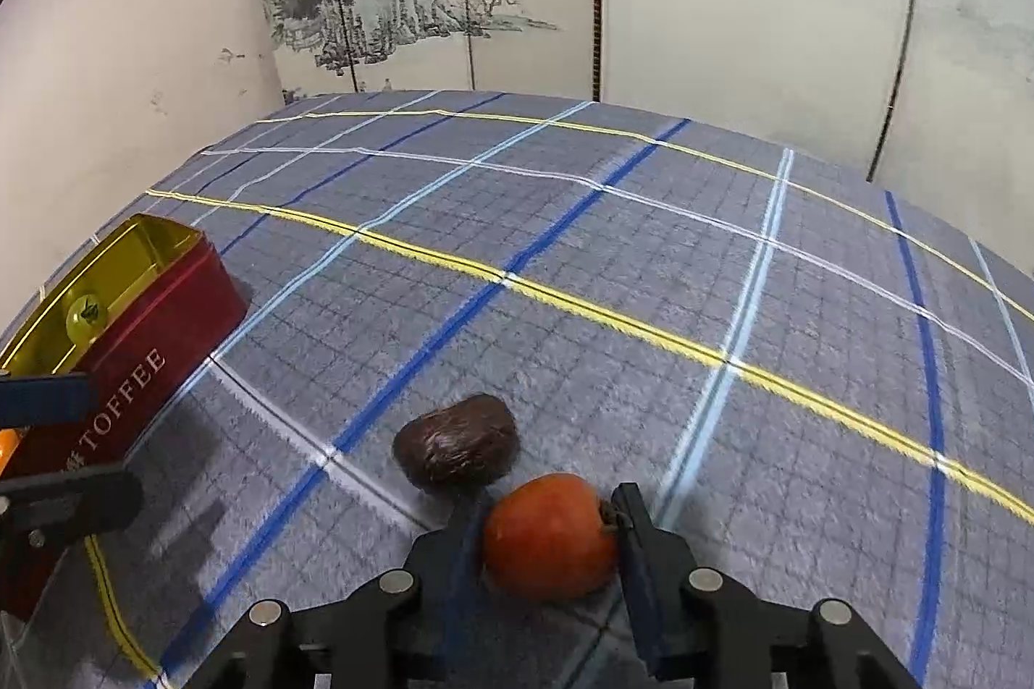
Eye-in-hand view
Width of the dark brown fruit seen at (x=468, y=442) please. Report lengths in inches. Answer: 0.9 inches
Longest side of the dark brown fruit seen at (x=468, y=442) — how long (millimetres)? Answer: 33 millimetres
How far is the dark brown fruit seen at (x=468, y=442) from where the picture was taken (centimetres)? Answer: 11.3 centimetres
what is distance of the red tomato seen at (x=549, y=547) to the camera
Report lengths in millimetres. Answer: 93 millimetres
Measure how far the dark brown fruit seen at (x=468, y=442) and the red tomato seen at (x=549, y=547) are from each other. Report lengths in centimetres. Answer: 3.5 centimetres
